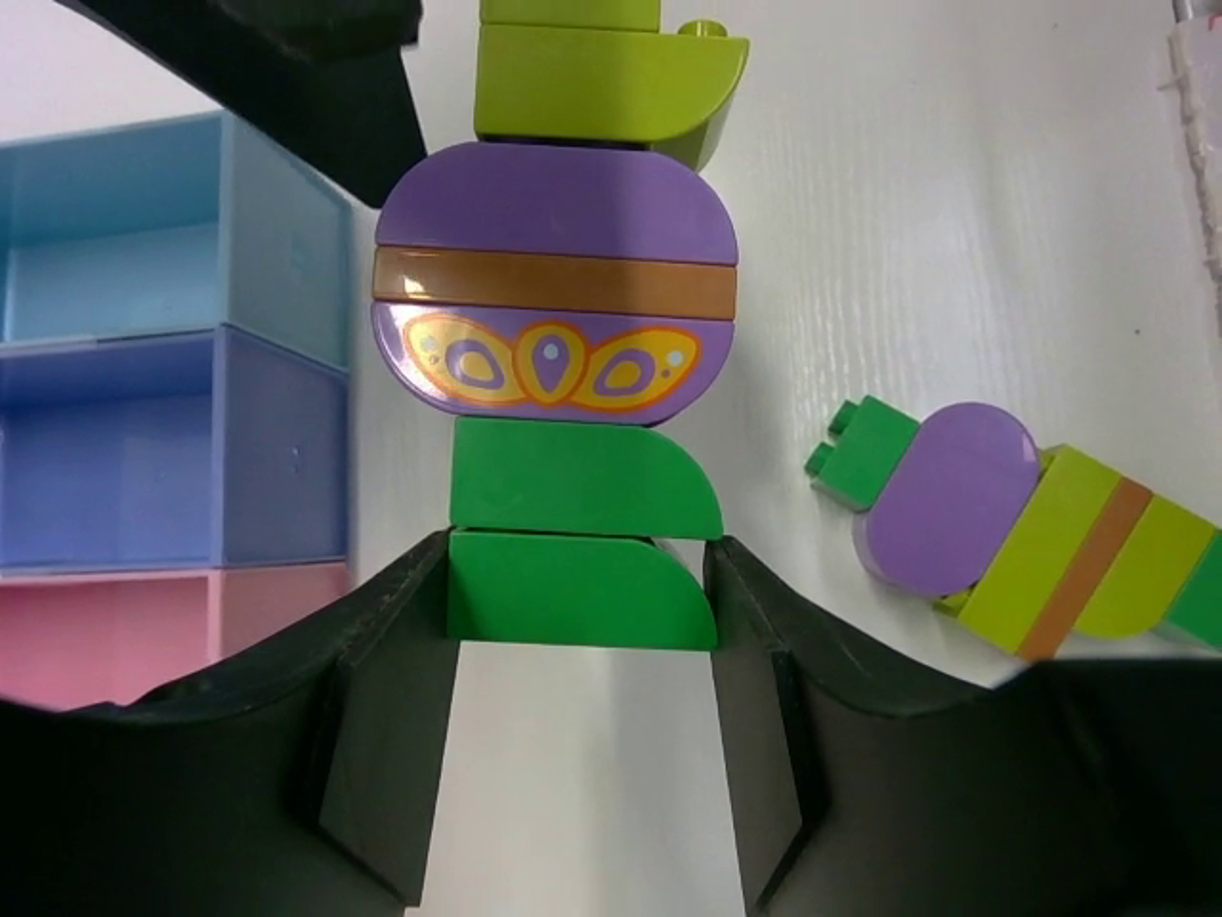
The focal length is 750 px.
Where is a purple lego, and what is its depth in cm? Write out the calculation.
Location: (948, 507)
Opposite edges: (895, 583), (1007, 415)
Apparent size = sqrt((1007 - 895)^2 + (583 - 415)^2) = 202 px
Real size ≈ 6.2 cm
Depth = focal length * real size / apparent size = 750 * 6.2 / 202 = 23.0 cm
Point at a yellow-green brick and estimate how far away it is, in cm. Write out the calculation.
Location: (1007, 600)
Opposite edges: (984, 637), (1090, 458)
Apparent size = sqrt((1090 - 984)^2 + (637 - 458)^2) = 208 px
Real size ≈ 6.3 cm
Depth = focal length * real size / apparent size = 750 * 6.3 / 208 = 22.7 cm
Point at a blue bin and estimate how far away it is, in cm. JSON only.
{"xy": [172, 449], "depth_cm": 30.8}
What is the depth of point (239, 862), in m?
0.063
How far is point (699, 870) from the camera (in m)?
0.258
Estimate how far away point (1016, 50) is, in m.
0.269
